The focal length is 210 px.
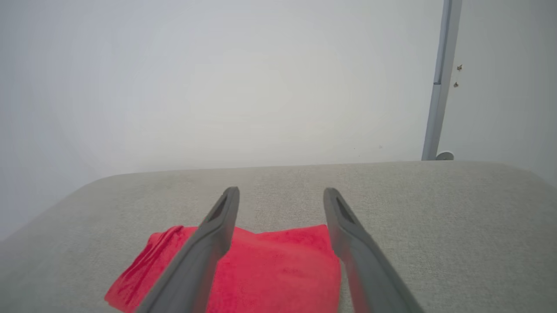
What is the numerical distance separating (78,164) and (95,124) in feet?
0.670

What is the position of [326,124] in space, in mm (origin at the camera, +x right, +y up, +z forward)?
(125, 86, 562)

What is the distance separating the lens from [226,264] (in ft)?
0.706

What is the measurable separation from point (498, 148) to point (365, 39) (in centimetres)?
46.1

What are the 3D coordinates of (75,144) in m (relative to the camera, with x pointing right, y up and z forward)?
(-0.667, 0.044, 0.687)

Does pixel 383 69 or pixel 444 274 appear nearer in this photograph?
pixel 444 274

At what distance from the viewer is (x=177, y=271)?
0.066 meters

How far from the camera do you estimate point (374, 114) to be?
526mm

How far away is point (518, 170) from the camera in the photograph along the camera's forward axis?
347 mm

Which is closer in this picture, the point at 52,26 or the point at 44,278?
the point at 44,278

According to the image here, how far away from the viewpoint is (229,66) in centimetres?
52.0

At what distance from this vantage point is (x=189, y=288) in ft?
0.209

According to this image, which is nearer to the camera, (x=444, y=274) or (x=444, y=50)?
(x=444, y=274)

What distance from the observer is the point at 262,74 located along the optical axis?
0.519 m

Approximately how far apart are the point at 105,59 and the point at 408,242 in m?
0.751

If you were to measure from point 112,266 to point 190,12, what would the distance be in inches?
19.69

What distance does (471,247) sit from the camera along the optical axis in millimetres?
229
